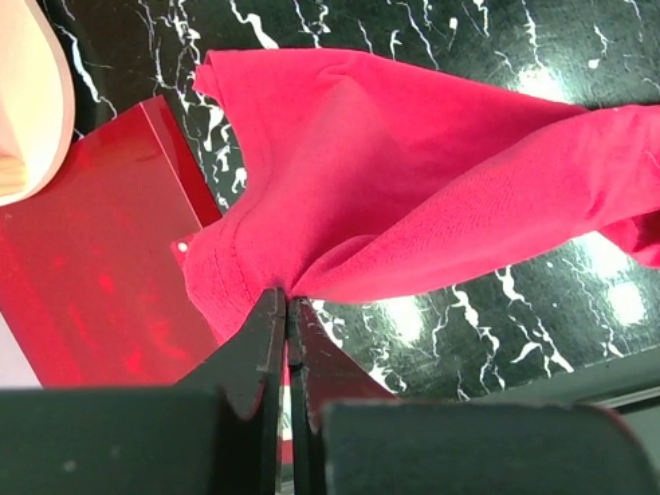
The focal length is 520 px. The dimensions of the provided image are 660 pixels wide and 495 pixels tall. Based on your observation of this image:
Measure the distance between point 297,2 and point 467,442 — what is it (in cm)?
36.6

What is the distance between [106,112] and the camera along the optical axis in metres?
0.399

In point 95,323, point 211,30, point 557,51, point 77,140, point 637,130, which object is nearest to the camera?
point 637,130

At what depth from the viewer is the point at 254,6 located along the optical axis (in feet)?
1.176

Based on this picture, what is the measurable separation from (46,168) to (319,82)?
0.748 feet

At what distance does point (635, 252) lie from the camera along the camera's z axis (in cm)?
33.7

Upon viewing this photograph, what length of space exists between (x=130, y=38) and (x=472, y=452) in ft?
1.362

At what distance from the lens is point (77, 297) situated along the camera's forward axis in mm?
445

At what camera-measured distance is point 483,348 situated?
1.301ft

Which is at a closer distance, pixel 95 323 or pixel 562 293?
pixel 562 293

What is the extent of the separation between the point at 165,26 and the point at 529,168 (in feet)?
0.903

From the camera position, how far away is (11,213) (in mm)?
436

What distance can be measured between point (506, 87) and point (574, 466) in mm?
349

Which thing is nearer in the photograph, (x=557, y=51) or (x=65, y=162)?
(x=557, y=51)

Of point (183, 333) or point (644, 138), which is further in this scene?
point (183, 333)

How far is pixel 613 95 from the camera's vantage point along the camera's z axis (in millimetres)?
337

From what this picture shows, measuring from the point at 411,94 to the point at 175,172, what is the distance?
18.2 cm

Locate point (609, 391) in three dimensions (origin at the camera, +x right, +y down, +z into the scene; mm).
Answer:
(201, 103, 389)

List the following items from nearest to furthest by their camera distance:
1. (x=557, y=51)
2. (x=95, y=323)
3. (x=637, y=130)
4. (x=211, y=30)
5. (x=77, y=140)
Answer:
(x=637, y=130) < (x=557, y=51) < (x=211, y=30) < (x=77, y=140) < (x=95, y=323)

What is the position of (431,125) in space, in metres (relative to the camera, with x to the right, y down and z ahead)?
(0.062, -0.075, 0.324)

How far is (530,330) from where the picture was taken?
0.387m

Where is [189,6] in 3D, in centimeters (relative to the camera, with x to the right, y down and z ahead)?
(-10.1, -17.4, 36.6)

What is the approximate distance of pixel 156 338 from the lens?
0.439 metres
